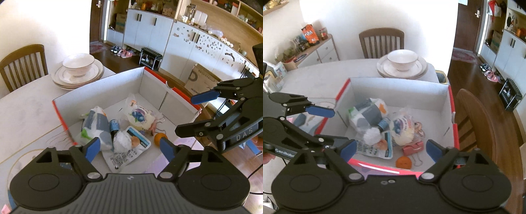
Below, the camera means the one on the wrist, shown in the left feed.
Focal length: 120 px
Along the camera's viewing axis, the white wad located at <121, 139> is 25cm out.
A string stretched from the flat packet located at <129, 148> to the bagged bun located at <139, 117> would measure 8cm.
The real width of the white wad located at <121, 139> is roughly 4cm.
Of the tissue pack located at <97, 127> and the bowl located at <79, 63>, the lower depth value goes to the tissue pack.
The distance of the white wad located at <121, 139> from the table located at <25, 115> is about 33cm.
